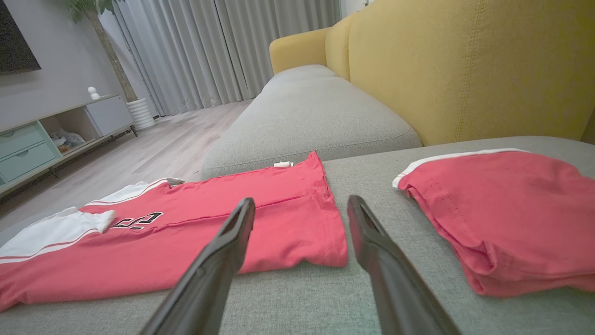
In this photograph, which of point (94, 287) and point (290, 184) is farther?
point (290, 184)

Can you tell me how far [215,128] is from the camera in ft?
7.520

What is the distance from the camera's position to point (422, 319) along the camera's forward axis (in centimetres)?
5.6

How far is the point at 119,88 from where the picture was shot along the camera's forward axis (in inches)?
111.07

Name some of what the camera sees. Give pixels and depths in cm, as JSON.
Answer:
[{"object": "cabinet", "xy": [42, 140], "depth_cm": 166.5}]

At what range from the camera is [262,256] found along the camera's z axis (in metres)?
0.190

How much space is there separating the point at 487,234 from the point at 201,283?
0.183 meters

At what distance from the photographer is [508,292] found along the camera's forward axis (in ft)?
0.452

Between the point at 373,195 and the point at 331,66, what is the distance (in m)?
2.042

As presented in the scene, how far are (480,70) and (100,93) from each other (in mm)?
3500

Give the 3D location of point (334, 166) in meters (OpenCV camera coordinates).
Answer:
(0.055, -0.029, 0.345)

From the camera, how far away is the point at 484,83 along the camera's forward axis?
0.401 metres

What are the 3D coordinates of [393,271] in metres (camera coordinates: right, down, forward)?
(0.029, 0.026, 0.069)

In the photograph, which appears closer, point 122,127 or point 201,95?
point 122,127

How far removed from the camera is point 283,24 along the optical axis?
304.3 cm

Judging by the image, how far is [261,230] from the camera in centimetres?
22.7

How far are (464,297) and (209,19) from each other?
3.888 meters

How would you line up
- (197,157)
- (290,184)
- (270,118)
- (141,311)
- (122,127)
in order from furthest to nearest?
(122,127), (197,157), (270,118), (290,184), (141,311)
